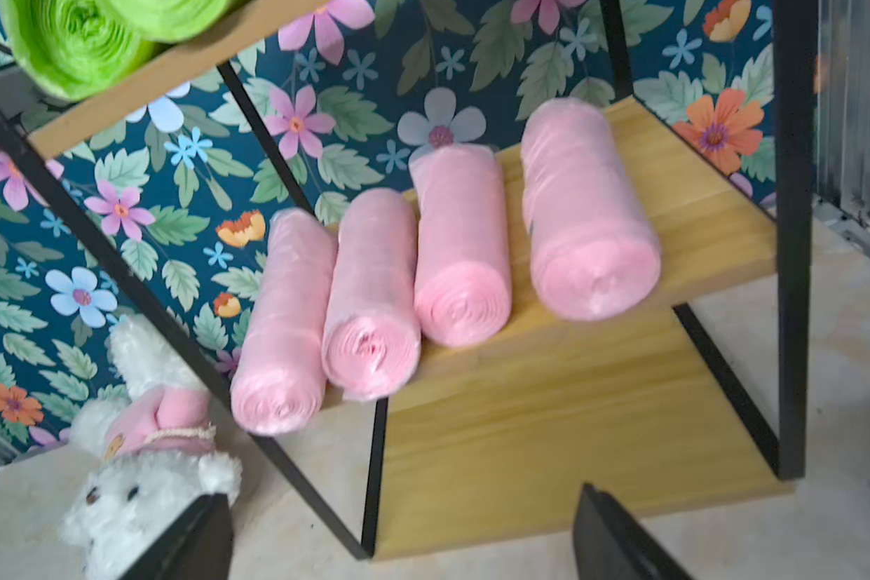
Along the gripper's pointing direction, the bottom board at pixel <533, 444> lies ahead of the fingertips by 205 mm.
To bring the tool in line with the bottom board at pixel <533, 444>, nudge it right.
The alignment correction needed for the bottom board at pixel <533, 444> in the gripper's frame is 106 mm right and 204 mm down.
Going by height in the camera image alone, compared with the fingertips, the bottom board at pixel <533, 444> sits higher.
